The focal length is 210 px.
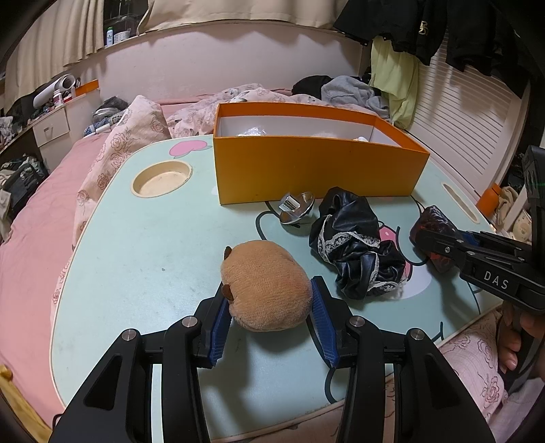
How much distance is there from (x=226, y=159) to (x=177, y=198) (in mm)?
77

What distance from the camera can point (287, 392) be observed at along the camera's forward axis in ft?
0.30

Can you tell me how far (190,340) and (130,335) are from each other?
2.6cm

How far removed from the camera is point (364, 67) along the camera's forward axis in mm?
1044

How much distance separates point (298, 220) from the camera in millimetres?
188

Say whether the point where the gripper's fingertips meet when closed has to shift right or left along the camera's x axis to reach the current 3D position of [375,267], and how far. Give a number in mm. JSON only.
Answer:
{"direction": "right", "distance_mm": 68}

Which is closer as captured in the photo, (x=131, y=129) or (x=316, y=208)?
(x=316, y=208)

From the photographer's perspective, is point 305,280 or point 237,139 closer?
point 305,280

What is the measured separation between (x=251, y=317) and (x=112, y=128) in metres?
1.39

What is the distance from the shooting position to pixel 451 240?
0.409 feet

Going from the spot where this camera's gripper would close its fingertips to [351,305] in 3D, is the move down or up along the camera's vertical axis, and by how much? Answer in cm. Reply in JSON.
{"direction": "down", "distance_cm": 1.9}

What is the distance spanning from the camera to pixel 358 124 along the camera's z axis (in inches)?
10.88

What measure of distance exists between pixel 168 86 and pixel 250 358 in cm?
152.4

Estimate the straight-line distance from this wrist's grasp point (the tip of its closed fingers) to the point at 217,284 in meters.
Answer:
0.04

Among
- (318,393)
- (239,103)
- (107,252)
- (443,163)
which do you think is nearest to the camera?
(318,393)

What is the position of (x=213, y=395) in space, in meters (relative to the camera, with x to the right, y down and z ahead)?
(-0.033, 0.095, 0.088)

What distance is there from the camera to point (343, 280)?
0.414ft

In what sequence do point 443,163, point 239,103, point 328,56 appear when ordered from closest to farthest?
point 239,103 → point 443,163 → point 328,56

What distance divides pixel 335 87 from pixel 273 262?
4.201 feet

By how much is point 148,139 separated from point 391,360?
0.43 metres

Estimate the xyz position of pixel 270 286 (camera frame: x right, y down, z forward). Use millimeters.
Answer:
(0, 26, 93)

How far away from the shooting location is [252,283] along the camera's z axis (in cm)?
9.4

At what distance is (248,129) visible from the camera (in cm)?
25.6

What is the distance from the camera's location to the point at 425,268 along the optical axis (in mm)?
158

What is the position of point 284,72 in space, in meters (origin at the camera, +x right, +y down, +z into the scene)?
(0.083, -1.025, 1.097)

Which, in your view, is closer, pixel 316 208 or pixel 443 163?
pixel 316 208

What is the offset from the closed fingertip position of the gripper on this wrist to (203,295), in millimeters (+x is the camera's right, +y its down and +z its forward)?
(-46, 11, 3)
